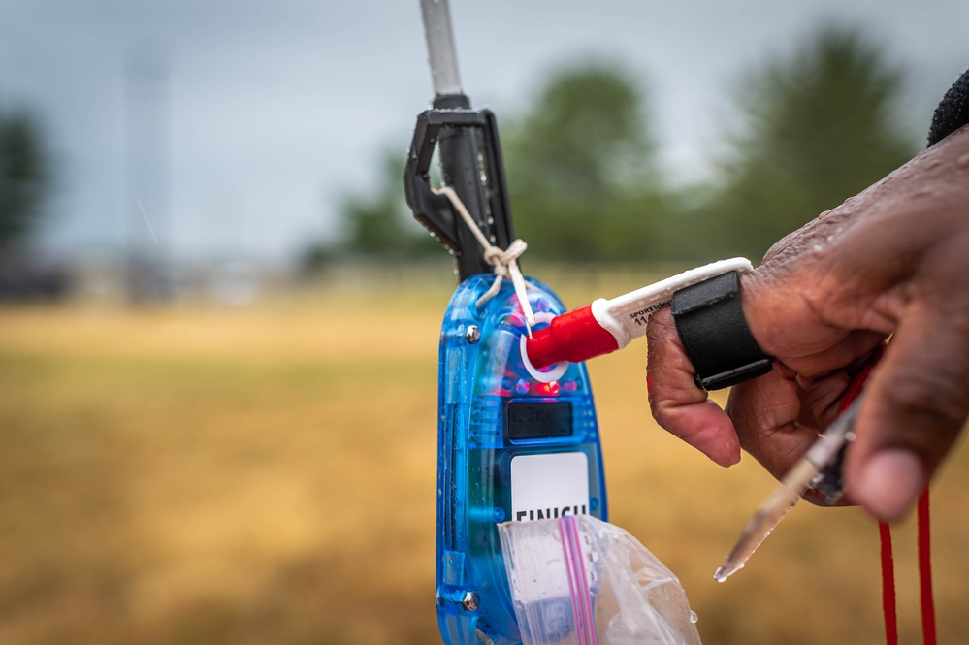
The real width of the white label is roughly 1.0 inches.
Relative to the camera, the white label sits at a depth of 13.4 inches.
